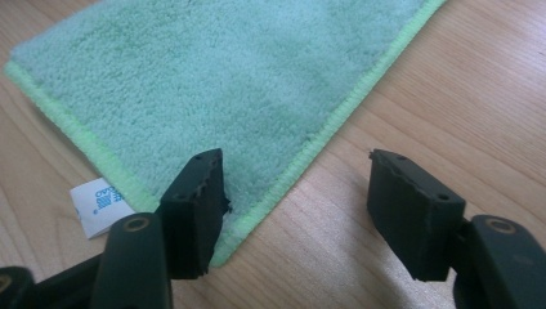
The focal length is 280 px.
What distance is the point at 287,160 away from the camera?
0.104 metres

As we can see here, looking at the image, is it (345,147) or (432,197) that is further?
(345,147)

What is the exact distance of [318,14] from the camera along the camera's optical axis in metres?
0.145

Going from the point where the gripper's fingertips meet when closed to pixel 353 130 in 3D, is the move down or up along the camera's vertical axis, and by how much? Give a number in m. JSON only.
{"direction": "up", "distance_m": 0.019}

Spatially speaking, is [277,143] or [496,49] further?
[496,49]

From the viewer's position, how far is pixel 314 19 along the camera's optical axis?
0.470 feet

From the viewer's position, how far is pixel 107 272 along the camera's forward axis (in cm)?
4.8

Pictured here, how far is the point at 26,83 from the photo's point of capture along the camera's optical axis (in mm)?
119

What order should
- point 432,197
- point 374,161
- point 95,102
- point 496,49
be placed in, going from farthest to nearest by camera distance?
point 496,49
point 95,102
point 374,161
point 432,197

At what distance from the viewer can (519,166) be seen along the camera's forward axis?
113 millimetres

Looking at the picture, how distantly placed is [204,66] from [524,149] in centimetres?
14.1

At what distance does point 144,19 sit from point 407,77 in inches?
5.23

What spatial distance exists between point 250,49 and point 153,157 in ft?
0.214

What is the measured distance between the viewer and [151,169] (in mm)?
101

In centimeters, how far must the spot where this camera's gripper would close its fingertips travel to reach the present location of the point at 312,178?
0.7

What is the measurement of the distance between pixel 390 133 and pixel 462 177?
1.28 inches

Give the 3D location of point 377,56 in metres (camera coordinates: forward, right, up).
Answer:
(0.134, 0.051, 0.048)

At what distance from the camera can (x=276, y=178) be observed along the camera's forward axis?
10.6 cm

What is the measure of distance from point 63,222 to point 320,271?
0.327ft

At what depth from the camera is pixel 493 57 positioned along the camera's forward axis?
0.138m

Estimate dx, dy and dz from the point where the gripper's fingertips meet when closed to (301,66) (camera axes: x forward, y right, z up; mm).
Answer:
(9, 4, 47)

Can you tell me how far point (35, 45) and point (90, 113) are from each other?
53 mm

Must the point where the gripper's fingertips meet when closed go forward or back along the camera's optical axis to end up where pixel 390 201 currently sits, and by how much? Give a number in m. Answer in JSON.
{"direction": "back", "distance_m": 0.034}

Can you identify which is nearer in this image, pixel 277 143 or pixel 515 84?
pixel 277 143

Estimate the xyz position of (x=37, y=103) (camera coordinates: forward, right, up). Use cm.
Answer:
(11.6, -9.8, 2.2)

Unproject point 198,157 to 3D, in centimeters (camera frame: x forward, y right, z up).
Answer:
(8.9, -2.3, -0.1)

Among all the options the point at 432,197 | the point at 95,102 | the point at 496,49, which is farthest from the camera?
the point at 496,49
